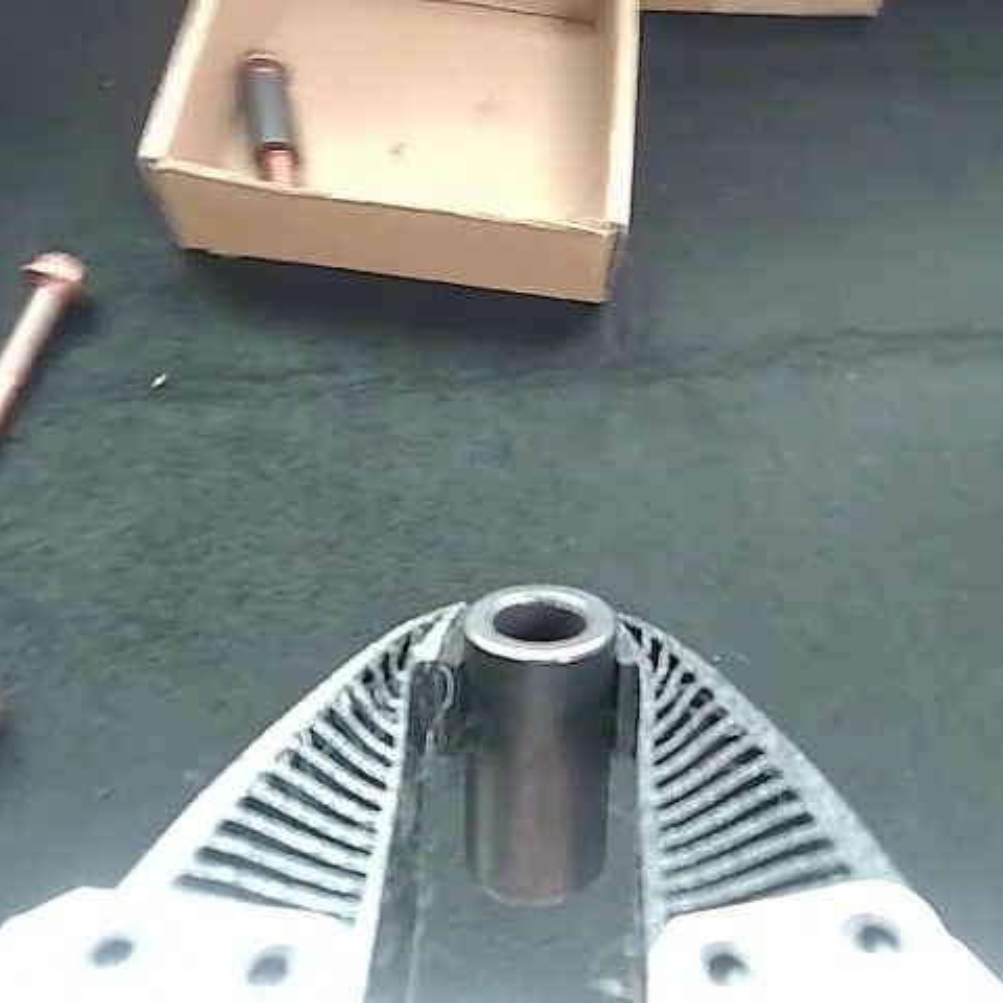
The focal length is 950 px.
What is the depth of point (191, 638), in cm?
28.1
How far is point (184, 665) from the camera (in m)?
0.28
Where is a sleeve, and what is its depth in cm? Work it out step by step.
Position in the image: (535, 742)
Edge pixels: (518, 901), (546, 587)
Apparent size = sqrt((546 - 518)**2 + (901 - 587)**2) = 315 px
Physical size ~ 4.2 cm
Depth = focal length * physical size / apparent size = 950 * 4.2 / 315 = 12.7 cm
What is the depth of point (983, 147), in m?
0.42
